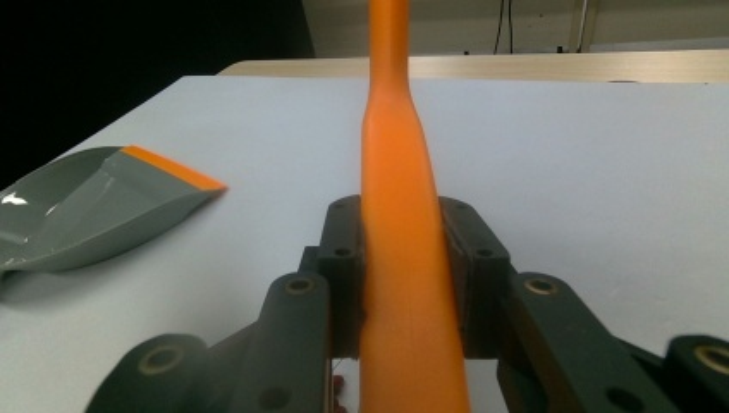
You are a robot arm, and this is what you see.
**What's the camera depth reading for the spot at pixel column 300, row 209 in cm?**
26.1 cm

**The flat orange shaft at column 399, row 258 or the spot at pixel column 704, row 183: which one is farther away from the camera?**
the spot at pixel column 704, row 183

**distance from camera to the spot at pixel column 164, row 47 in cm?**
87.3 cm

**does the spot at pixel column 107, row 136 exceed 90 cm in distance from the camera**
nope

**How much further from the lens than the spot at pixel column 49, row 64 is the spot at pixel column 695, row 40 in cm?**
39.5 cm

**how far is the flat orange shaft at column 399, row 258 from the spot at pixel column 224, row 238 in real life
Measure in cm.**
20.0 cm

**what is distance of the spot at pixel column 224, row 238 to the camera
Measure in cm.**
25.6 cm

